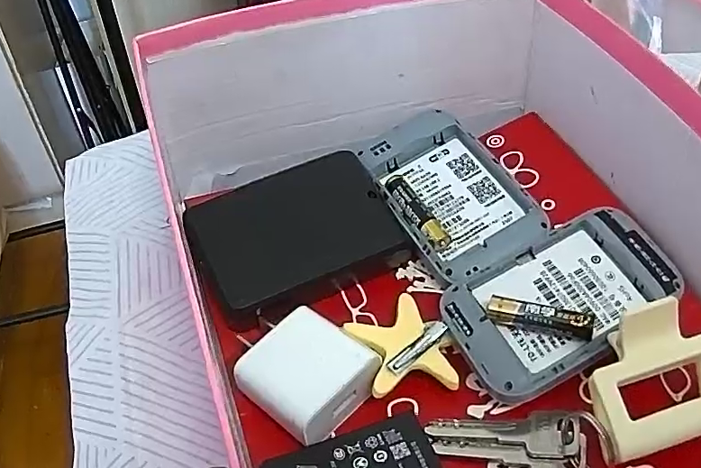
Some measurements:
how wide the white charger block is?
around 0.044 m

